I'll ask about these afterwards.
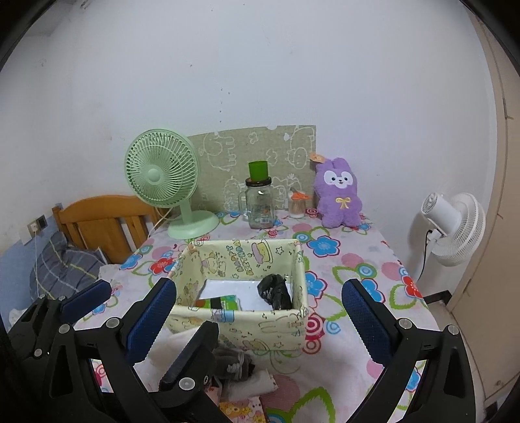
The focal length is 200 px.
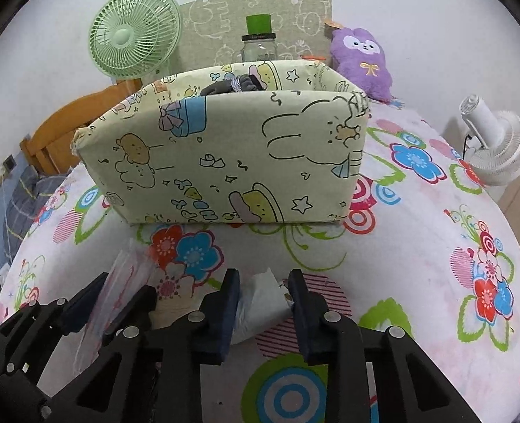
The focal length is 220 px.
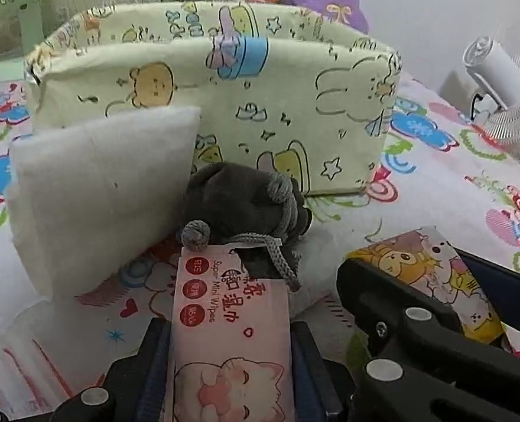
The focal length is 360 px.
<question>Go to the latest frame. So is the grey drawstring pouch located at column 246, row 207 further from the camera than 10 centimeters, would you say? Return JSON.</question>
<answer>{"value": true}</answer>
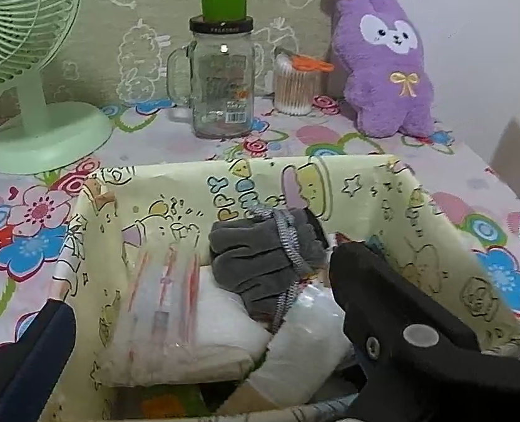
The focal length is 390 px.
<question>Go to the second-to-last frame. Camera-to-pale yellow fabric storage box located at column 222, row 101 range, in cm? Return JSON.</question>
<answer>{"value_cm": 17.0}</answer>
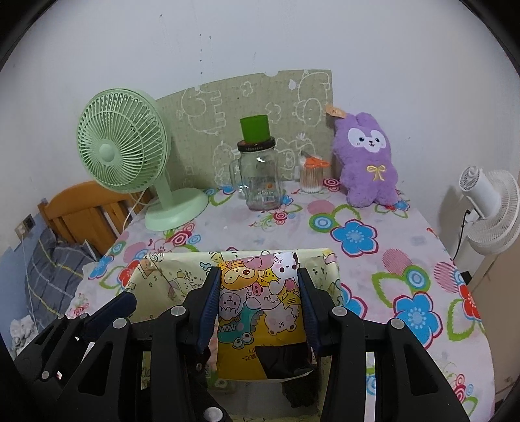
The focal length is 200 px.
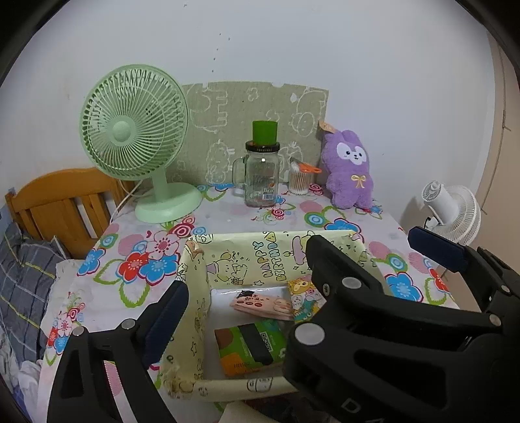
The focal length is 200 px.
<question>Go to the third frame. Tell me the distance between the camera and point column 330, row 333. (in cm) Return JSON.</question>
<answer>{"value_cm": 15.5}</answer>
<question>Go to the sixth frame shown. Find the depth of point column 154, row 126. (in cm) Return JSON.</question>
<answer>{"value_cm": 25.1}</answer>
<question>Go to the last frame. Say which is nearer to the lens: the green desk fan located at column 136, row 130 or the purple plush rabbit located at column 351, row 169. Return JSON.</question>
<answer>{"value": "green desk fan"}</answer>
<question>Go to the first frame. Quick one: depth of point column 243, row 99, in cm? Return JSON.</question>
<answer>{"value_cm": 54.4}</answer>
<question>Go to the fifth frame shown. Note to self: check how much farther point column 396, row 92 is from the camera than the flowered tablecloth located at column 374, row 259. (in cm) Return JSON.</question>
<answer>{"value_cm": 7.4}</answer>
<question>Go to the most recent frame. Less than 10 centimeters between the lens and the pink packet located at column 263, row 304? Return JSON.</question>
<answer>{"value": false}</answer>
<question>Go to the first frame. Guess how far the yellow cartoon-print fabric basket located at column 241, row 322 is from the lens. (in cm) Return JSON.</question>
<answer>{"value_cm": 20.9}</answer>
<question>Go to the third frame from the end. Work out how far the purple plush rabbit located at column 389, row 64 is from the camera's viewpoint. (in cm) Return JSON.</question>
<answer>{"value_cm": 45.5}</answer>
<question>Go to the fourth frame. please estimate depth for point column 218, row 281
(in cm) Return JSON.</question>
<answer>{"value_cm": 19.9}</answer>
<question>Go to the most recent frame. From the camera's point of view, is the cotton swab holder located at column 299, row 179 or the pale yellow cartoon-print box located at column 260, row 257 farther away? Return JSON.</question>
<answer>{"value": "cotton swab holder"}</answer>
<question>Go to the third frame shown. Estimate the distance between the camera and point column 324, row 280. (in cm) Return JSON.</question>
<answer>{"value_cm": 16.5}</answer>
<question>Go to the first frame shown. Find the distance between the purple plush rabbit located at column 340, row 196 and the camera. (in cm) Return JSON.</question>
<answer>{"value_cm": 52.6}</answer>
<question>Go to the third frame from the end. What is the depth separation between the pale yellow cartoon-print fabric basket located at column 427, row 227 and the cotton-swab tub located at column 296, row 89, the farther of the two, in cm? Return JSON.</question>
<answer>{"value_cm": 29.8}</answer>
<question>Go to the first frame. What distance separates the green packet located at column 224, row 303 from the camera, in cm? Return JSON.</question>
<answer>{"value_cm": 29.7}</answer>
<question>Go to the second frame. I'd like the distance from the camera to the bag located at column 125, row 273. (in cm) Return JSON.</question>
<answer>{"value_cm": 11.7}</answer>
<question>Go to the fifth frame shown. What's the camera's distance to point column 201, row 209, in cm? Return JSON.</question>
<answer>{"value_cm": 45.0}</answer>
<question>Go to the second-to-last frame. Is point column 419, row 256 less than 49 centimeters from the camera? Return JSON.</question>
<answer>{"value": true}</answer>
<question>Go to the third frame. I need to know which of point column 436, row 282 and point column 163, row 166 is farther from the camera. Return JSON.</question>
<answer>{"value": "point column 163, row 166"}</answer>
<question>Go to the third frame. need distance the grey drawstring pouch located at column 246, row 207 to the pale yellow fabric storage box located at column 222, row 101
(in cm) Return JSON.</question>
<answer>{"value_cm": 5.7}</answer>
